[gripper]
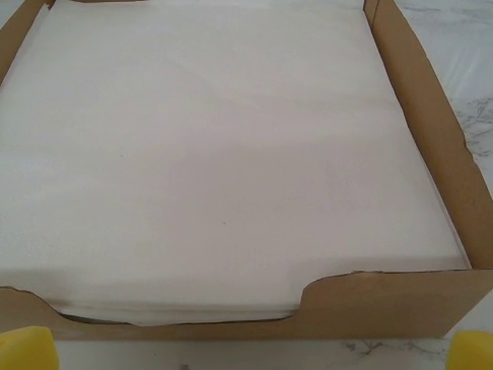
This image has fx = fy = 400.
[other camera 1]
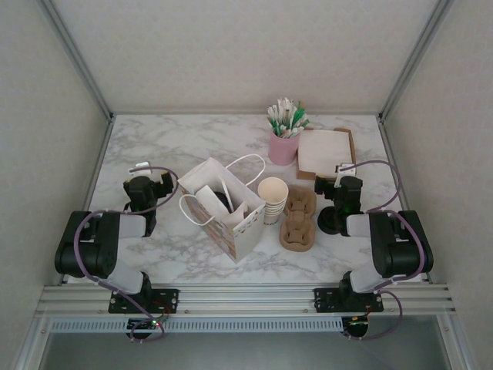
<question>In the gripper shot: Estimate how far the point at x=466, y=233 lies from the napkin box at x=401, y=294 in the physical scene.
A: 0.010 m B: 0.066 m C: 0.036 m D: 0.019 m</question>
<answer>C</answer>
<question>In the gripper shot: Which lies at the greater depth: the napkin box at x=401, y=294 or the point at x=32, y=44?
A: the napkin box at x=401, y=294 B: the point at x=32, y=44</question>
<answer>B</answer>
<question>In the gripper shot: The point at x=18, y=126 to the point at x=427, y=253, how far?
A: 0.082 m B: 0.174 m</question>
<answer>B</answer>
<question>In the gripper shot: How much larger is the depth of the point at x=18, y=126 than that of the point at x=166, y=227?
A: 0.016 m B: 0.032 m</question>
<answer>B</answer>
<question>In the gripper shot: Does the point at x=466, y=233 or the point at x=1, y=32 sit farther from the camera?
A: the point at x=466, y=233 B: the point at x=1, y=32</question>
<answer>B</answer>
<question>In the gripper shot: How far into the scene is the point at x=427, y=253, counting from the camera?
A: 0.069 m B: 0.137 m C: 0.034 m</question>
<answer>B</answer>
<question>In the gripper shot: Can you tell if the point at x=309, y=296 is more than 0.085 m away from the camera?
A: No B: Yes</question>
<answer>B</answer>
